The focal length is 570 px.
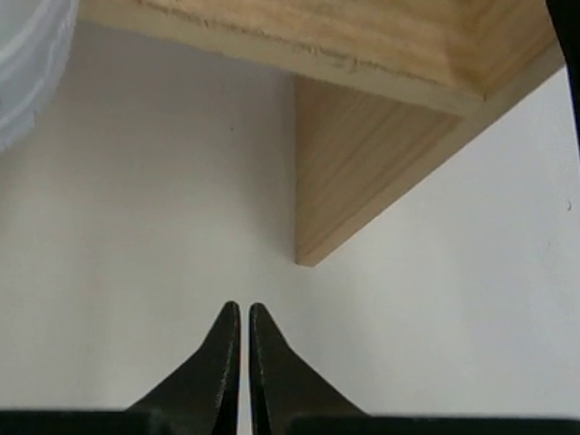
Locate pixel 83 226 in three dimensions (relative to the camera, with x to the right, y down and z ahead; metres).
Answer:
(-0.142, 0.006, 0.380)

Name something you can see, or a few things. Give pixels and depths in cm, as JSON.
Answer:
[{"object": "tabletop", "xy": [9, 280], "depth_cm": 34.6}]

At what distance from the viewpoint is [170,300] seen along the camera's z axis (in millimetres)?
381

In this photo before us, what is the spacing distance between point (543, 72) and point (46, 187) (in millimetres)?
313

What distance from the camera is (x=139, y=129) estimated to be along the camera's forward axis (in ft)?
1.403

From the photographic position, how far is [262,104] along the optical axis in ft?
1.583

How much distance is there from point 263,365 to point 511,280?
17.88 inches

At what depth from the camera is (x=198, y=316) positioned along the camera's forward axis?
0.384 meters

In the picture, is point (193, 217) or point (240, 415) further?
point (193, 217)

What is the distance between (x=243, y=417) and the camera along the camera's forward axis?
0.288 feet

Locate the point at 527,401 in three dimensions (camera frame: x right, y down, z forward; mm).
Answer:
(194, 150, 461)

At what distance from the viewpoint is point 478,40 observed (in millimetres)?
230

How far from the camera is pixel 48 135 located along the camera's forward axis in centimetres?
39.7

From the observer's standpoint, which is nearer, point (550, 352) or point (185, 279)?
point (185, 279)

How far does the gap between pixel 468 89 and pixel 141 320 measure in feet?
0.816

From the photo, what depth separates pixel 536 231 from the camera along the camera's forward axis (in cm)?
54.4

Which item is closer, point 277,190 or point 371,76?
point 371,76

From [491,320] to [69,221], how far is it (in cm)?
34.7
